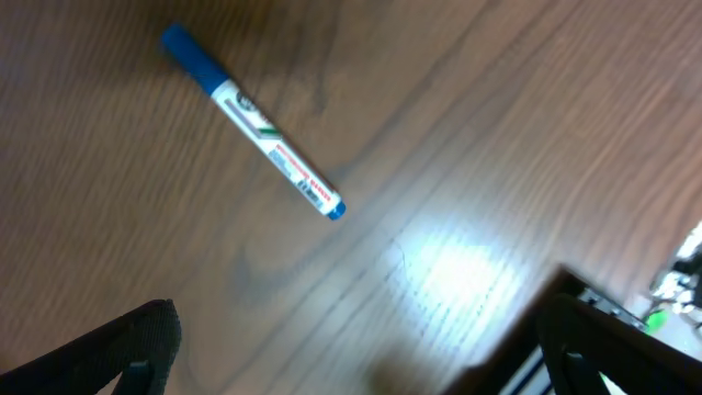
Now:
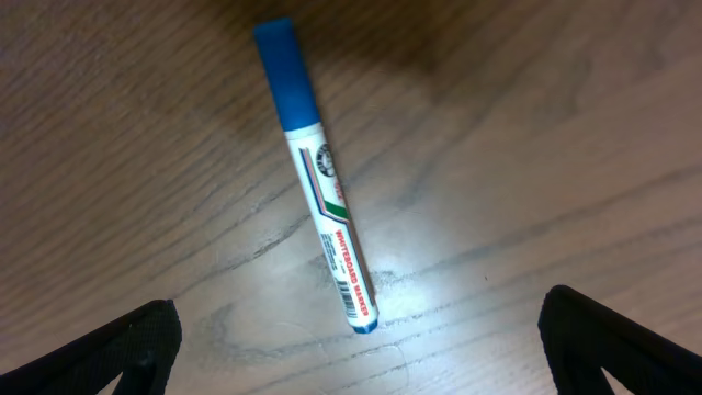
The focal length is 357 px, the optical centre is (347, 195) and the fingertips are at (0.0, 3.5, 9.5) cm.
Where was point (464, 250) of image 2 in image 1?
[382, 122]
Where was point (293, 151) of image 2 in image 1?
[221, 105]
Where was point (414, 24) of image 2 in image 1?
out of view
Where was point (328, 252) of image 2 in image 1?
[279, 164]
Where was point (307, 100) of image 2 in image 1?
[213, 67]
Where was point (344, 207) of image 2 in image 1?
[275, 129]
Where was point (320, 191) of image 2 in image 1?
[251, 123]
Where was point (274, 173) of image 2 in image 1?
[223, 132]
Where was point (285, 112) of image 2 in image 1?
[204, 82]
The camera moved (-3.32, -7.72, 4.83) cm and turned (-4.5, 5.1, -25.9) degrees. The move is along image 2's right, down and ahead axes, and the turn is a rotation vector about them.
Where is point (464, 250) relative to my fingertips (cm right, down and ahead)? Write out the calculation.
Same point in image 1: (382, 122)
Lens distortion: small
Without the rotation = (382, 122) rotated by (4.5, -5.1, 25.9) degrees = (386, 110)
Disparity in y = 110 - 250 = -140 px
Pixels from centre = 110 - 195 = -85 px
Depth = (focal length * move down - pixels from centre * move ahead) / disparity = (357 * (-7.72) - (-85) * 4.83) / (-140) = (-2756.04 - (-410.55)) / (-140) = -2345.49 / (-140) = 16.8 cm
Right of the camera = (x - centre x) * depth / focal length = (464 - 347) * 16.8 / 357 = 5.5 cm
Down from the camera = (y - centre y) * depth / focal length = (250 - 195) * 16.8 / 357 = 2.6 cm
Offset = (right, down, depth) - fingertips = (5.5, 2.6, 16.8) - (0.0, 3.5, 9.5) = (5.5, -0.9, 7.3) cm
Would closing now pinch that exact spot? no
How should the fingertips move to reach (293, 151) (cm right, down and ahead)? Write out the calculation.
Same point in image 1: (221, 105)
Lens distortion: small
Without the rotation = (221, 105) rotated by (4.5, -5.1, 25.9) degrees = (243, 15)
Disparity in y = 15 - 151 = -136 px
Pixels from centre = 15 - 195 = -180 px
Depth = (focal length * move down - pixels from centre * move ahead) / disparity = (357 * (-7.72) - (-180) * 4.83) / (-136) = (-2756.04 - (-869.4)) / (-136) = -1886.64 / (-136) = 13.9 cm
Right of the camera = (x - centre x) * depth / focal length = (293 - 347) * 13.9 / 357 = -2.1 cm
Down from the camera = (y - centre y) * depth / focal length = (151 - 195) * 13.9 / 357 = -1.7 cm
Offset = (right, down, depth) - fingertips = (-2.1, -1.7, 13.9) - (0.0, 3.5, 9.5) = (-2.1, -5.2, 4.4) cm
Would closing now pinch that exact spot? no
